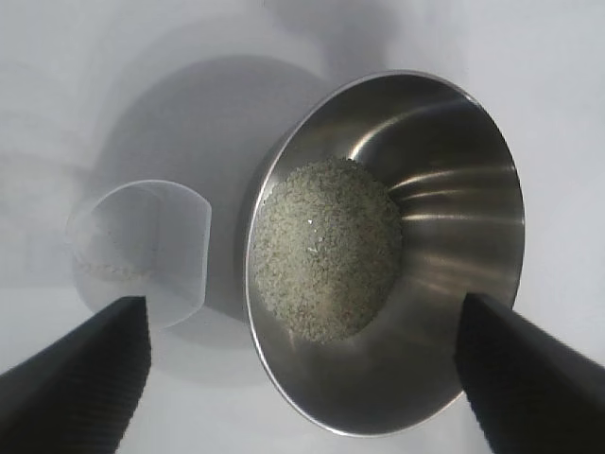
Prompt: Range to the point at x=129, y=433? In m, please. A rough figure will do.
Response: Around 0.32 m.

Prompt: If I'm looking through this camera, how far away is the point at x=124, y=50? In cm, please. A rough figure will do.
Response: The depth is 30 cm.

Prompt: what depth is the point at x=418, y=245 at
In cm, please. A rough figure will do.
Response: About 40 cm from the camera.

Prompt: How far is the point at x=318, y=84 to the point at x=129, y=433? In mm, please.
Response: I'd say 276 mm.

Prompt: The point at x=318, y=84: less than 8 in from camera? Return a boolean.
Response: False

